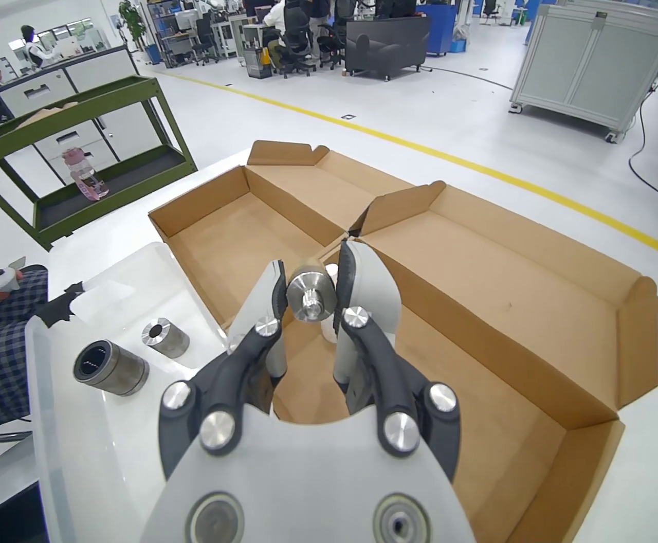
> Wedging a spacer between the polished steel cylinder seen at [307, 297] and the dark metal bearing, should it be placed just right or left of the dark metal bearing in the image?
Right.
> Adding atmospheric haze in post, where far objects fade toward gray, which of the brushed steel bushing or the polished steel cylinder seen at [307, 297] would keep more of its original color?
The polished steel cylinder.
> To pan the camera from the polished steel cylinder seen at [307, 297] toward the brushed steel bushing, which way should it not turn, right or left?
Right.
